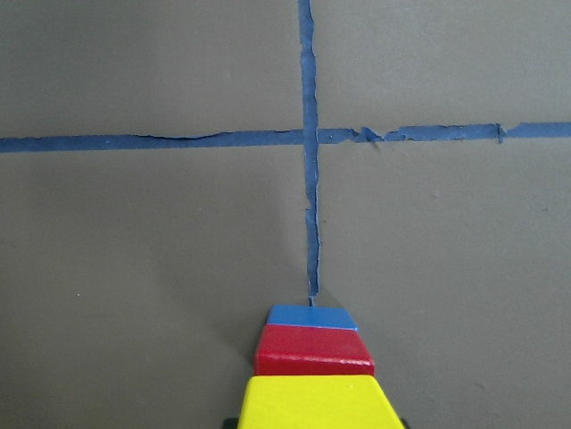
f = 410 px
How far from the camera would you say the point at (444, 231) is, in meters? 0.274 meters
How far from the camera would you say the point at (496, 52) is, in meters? 0.277 meters
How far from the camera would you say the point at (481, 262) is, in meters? 0.273 meters
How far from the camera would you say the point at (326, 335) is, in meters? 0.207 meters
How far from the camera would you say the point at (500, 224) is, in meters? 0.274 meters
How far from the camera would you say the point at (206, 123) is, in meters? 0.275 meters
